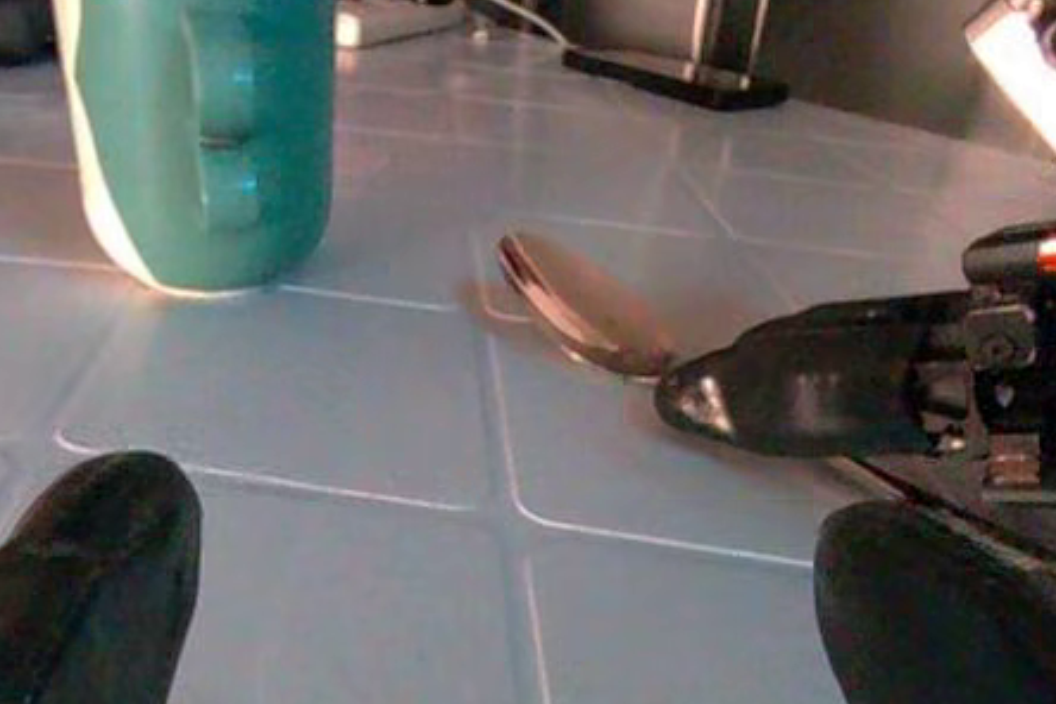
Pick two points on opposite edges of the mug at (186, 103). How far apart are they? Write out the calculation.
True span ≈ 7.6 cm
Endpoints: (66, 100), (335, 107)
Apparent span = √((335 - 66)² + (107 - 100)²) = 269 px
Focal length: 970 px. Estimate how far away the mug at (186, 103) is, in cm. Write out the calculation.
Distance from the camera = focal length × true span / apparent span = 970 × 7.6 / 269 = 27.4 cm
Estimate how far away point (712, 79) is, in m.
0.64
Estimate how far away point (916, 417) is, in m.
0.20
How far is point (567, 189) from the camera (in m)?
0.42
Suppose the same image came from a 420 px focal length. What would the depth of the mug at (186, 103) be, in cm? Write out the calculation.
Distance from the camera = focal length × true span / apparent span = 420 × 7.6 / 269 = 11.9 cm
